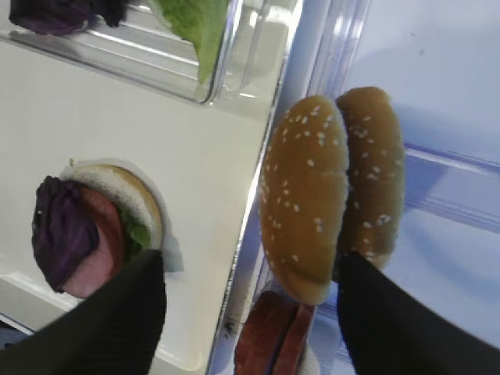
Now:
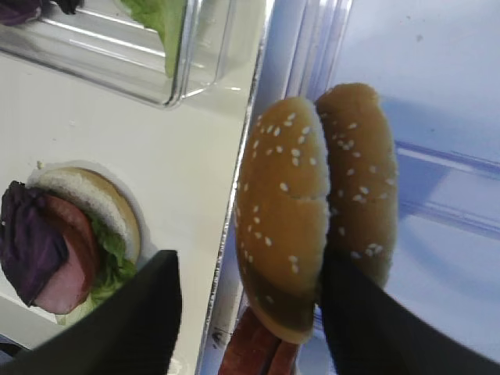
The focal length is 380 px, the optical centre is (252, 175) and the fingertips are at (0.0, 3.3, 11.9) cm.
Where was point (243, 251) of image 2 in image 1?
[271, 222]
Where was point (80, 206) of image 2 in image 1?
[110, 199]
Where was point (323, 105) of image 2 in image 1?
[340, 103]
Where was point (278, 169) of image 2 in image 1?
[306, 149]
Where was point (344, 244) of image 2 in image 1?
[357, 216]
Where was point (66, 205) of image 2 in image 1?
[98, 196]
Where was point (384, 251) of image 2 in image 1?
[392, 221]
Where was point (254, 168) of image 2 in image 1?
[283, 151]
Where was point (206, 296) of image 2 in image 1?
[223, 282]
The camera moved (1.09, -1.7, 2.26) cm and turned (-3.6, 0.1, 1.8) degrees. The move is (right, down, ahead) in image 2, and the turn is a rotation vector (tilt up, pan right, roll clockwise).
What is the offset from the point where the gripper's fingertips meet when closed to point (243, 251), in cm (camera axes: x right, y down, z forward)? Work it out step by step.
In image 1: (271, 222)
Lens distortion: small
With the camera's turn undone = (271, 222) rotated by (3.6, -0.1, -1.8) degrees = (271, 197)
Shift in y = 197 - 251 = -54 px
Pixels from centre = 197 - 175 = 22 px
Depth = (focal length * move down - pixels from centre * move ahead) / shift = (380 * (-1.7) - 22 * 2.26) / (-54) = (-646 - 49.72) / (-54) = -695.72 / (-54) = 12.9 cm
Right of the camera = (x - centre x) * depth / focal length = (243 - 252) * 12.9 / 380 = -0.3 cm
Down from the camera = (y - centre y) * depth / focal length = (251 - 175) * 12.9 / 380 = 2.6 cm
From the fingertips = (right, down, depth) - fingertips = (-0.3, 2.6, 12.9) - (0.0, 3.3, 11.9) = (-0.3, -0.7, 1.0) cm
Would the fingertips close on that exact spot? maybe
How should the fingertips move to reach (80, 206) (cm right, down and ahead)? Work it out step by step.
In image 1: (110, 199)
Lens distortion: small
With the camera's turn undone = (110, 199) rotated by (3.6, -0.1, -1.8) degrees = (110, 180)
Shift in x = 110 - 80 = 30 px
Pixels from centre = 110 - 252 = -142 px
Depth = (focal length * move right - pixels from centre * move ahead) / shift = (380 * 1.09 - (-142) * 2.26) / 30 = (414.2 - (-320.92)) / 30 = 735.12 / 30 = 24.5 cm
Right of the camera = (x - centre x) * depth / focal length = (80 - 252) * 24.5 / 380 = -11.1 cm
Down from the camera = (y - centre y) * depth / focal length = (206 - 175) * 24.5 / 380 = 2.0 cm
From the fingertips = (right, down, depth) - fingertips = (-11.1, 2.0, 24.5) - (0.0, 3.3, 11.9) = (-11.1, -1.3, 12.6) cm
Would the fingertips close on that exact spot? no
